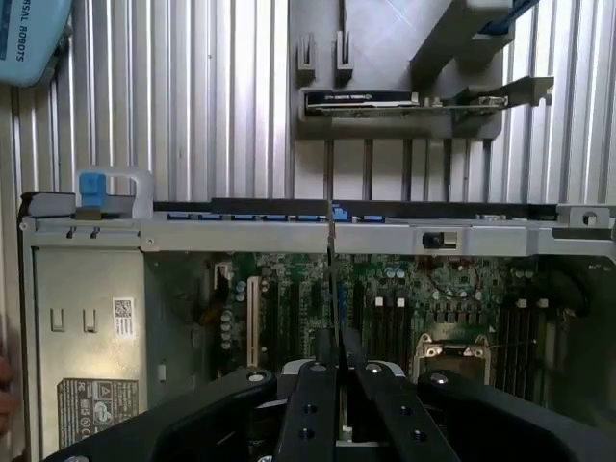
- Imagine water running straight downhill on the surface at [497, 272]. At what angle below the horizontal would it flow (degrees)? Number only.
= 2
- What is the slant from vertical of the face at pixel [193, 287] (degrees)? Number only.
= 1
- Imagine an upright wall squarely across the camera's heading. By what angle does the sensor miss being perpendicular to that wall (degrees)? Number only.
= 3
